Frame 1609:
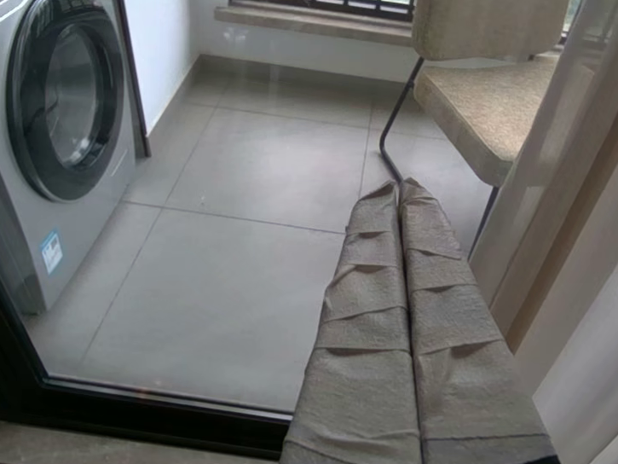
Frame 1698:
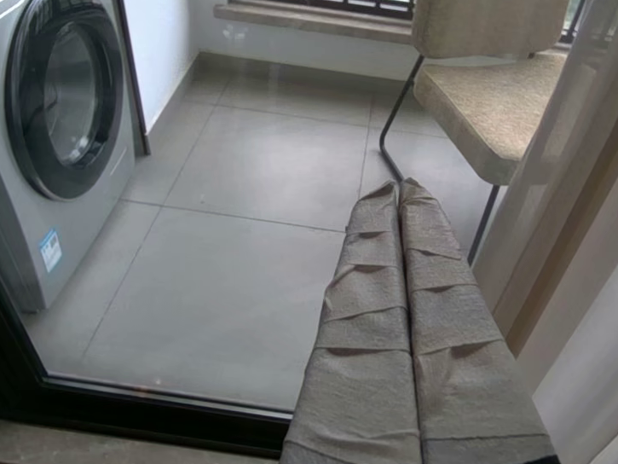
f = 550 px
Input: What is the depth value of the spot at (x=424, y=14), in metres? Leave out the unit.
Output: 1.53
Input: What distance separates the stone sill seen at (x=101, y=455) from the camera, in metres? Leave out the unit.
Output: 1.10
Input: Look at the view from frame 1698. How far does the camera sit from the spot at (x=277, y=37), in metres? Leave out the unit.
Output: 2.03
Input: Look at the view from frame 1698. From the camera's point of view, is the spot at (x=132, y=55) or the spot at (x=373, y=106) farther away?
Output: spot at (x=373, y=106)
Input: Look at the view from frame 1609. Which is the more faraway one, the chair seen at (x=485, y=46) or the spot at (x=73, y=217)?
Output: chair seen at (x=485, y=46)
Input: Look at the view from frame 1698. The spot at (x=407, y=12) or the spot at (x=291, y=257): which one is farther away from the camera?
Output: spot at (x=407, y=12)
